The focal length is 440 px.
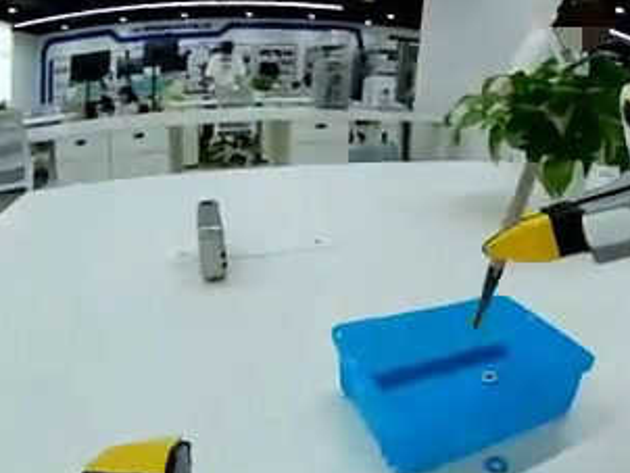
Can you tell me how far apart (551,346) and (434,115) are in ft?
10.144

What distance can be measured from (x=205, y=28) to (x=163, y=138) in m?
3.313

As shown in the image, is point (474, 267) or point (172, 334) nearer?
point (172, 334)

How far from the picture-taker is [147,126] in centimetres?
235.4

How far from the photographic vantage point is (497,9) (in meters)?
2.510

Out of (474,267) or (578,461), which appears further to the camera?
(474,267)

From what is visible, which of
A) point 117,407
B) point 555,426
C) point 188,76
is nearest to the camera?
point 555,426

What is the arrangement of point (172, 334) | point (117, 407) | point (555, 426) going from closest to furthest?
1. point (555, 426)
2. point (117, 407)
3. point (172, 334)

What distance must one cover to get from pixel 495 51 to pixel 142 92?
13.384ft

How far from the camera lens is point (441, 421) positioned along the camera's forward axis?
0.228 meters

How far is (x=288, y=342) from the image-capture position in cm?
40.0

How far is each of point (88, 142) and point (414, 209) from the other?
2182 millimetres

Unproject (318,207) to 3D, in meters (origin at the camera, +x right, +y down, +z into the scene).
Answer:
(0.005, -0.052, 0.800)

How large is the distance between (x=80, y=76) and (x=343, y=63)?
10.324ft

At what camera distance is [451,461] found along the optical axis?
0.251 meters

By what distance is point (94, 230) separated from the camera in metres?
0.696

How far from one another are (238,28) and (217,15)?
1.092ft

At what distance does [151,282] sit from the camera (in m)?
0.516

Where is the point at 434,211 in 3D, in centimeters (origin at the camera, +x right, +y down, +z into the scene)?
(22.0, -4.6, 78.6)

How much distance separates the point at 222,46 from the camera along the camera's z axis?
4948 mm

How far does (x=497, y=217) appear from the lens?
746 mm

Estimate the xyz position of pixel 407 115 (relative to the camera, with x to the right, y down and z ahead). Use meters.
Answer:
(0.604, -0.821, 2.849)

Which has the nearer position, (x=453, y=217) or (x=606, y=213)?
(x=606, y=213)
